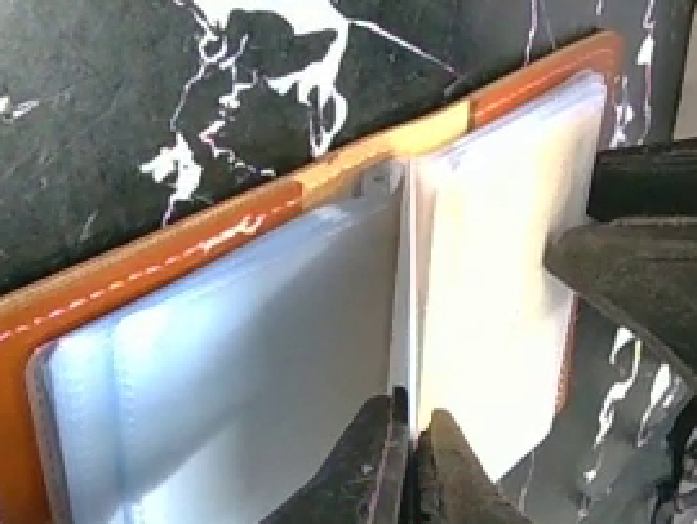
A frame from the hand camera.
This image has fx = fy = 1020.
Query: What's the z-distance of the spot at 236,189 from the camera?
Result: 14.9 cm.
Query: The spot at 223,16 from the spot at 538,101, distance?
Result: 7.9 cm.
Query: What's the depth to the spot at 527,365?
Result: 22.6 cm.
Query: What depth does the camera see the spot at 383,468 at?
Result: 11.4 cm.
Query: Relative to the camera, is the spot at 618,68 nearer than the spot at 471,215? Write 1 for yes and 0 for no.
Result: 0
Query: How much more depth does the spot at 538,101 have than the spot at 223,16?
Result: 5.9 cm.
Query: Can you estimate how far the spot at 471,215 is from the spot at 527,365?
Result: 5.7 cm.
